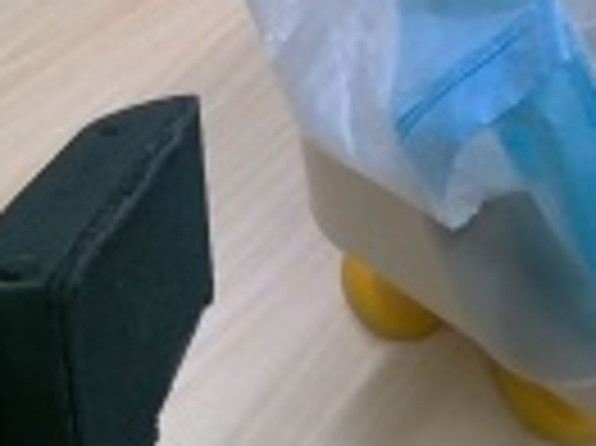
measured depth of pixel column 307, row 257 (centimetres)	38
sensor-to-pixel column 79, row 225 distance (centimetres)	8
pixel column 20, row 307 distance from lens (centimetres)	7
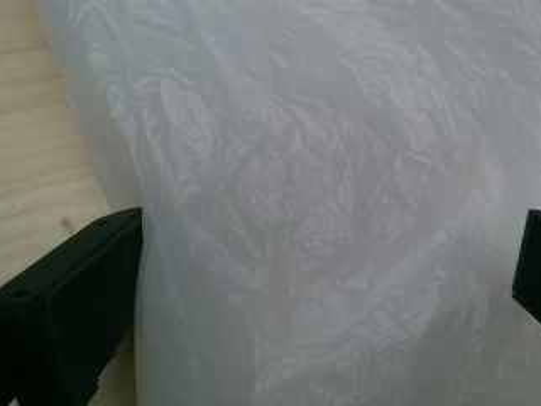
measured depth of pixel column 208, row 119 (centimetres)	10
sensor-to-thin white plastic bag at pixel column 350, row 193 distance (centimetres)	10
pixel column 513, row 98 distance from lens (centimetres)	12
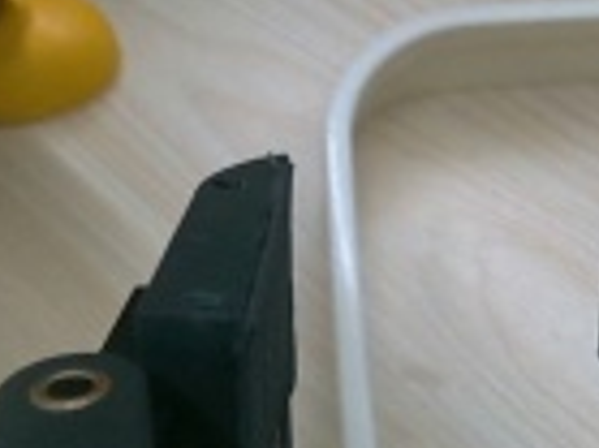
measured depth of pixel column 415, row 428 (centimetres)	21
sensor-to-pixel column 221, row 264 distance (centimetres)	8
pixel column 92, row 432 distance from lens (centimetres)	7
